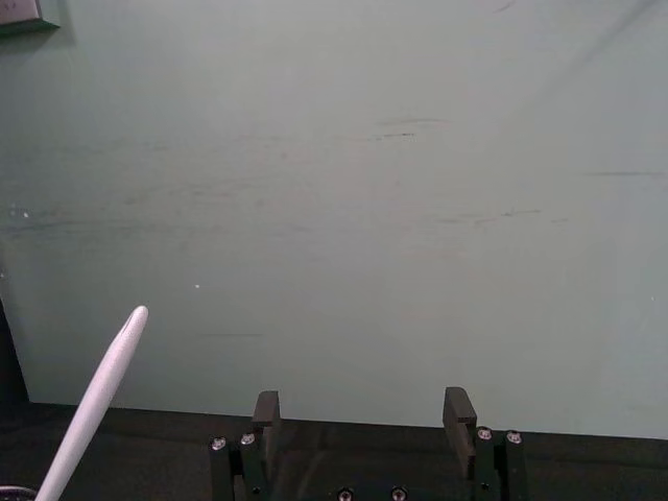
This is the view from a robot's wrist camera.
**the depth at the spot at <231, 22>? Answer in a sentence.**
Looking through the camera, the spot at <231, 22> is about 61.0 centimeters away.

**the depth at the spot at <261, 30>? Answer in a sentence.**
Looking through the camera, the spot at <261, 30> is about 60.5 centimeters away.

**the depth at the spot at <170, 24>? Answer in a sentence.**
Looking through the camera, the spot at <170, 24> is about 62.5 centimeters away.

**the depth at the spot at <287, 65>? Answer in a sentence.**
Looking through the camera, the spot at <287, 65> is about 61.0 centimeters away.

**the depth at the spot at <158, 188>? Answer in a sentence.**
Looking through the camera, the spot at <158, 188> is about 68.9 centimeters away.

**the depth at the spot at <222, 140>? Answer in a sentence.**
Looking through the camera, the spot at <222, 140> is about 65.2 centimeters away.

